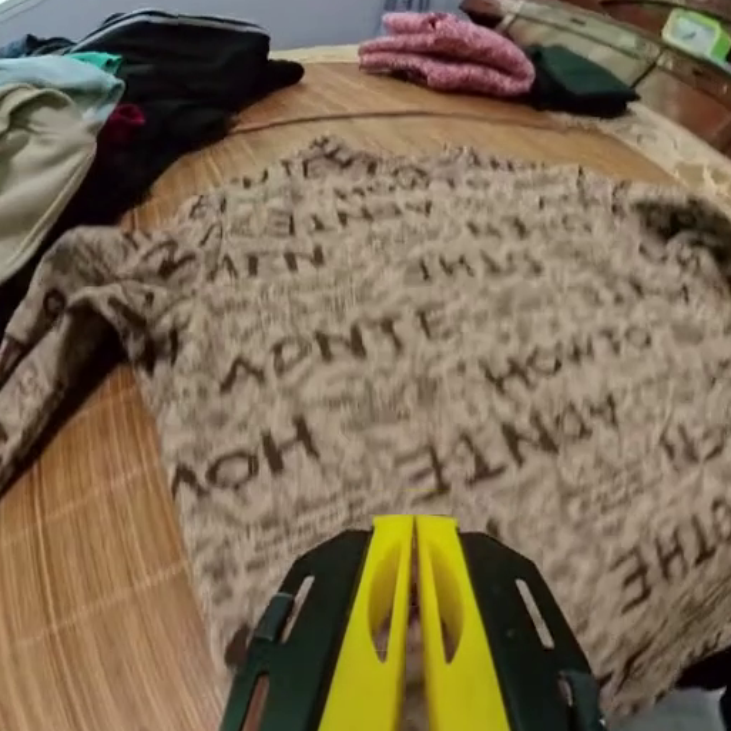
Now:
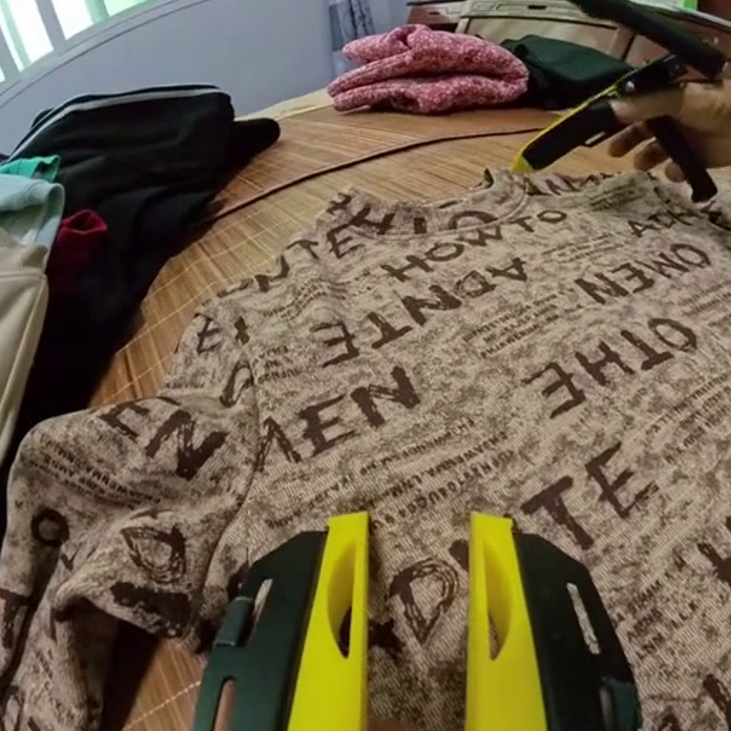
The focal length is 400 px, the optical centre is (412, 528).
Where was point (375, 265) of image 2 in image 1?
[328, 188]
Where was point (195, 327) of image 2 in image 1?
[191, 201]
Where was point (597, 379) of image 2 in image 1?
[446, 273]
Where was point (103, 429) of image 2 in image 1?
[119, 239]
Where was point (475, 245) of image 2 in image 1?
[404, 189]
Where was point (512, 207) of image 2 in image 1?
[448, 170]
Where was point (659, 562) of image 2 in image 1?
[444, 367]
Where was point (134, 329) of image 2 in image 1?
[143, 200]
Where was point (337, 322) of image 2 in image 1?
[288, 214]
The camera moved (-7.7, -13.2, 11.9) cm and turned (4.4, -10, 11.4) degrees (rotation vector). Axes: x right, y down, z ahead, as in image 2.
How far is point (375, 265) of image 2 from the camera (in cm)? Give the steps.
Same point in image 1: (328, 188)
Lens distortion: too large to triangulate
Estimated depth ≈ 32.0 cm
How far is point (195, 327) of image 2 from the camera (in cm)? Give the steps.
Same point in image 1: (191, 201)
Lens distortion: too large to triangulate
Estimated depth ≈ 29.0 cm
